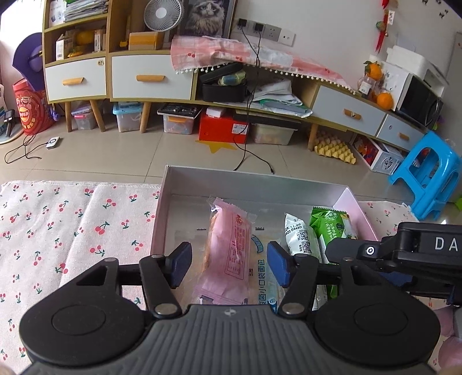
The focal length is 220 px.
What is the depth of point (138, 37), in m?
0.623
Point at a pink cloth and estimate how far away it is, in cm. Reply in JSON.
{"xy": [245, 58], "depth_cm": 73.0}
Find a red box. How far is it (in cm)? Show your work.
Location: (222, 128)
Opposite edges: (199, 127), (247, 132)
Apparent size = sqrt((247 - 199)^2 + (132 - 127)^2) = 48 px
Physical size ≈ 22.3 cm
Distance = focal length * physical size / apparent size = 220 * 22.3 / 48 = 102.2 cm
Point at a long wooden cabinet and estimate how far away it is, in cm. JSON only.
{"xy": [150, 77], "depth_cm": 73.4}
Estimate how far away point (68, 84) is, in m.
0.669
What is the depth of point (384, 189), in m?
1.017
